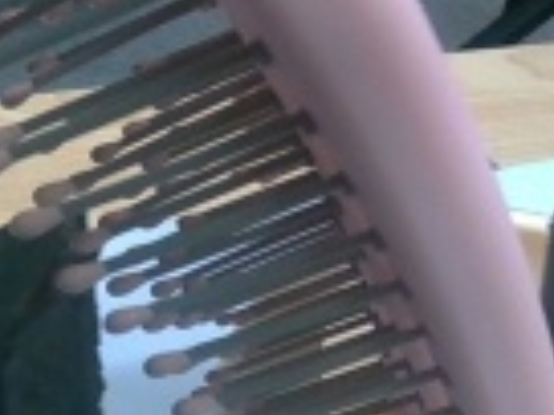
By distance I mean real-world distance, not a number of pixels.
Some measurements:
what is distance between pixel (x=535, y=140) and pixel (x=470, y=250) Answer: about 13.6 in
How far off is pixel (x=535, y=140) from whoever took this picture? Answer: about 15.4 in
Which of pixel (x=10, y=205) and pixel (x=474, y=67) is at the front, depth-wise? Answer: pixel (x=10, y=205)
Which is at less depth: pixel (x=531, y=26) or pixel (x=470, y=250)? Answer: pixel (x=470, y=250)
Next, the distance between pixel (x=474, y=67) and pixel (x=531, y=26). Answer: about 40.3 in
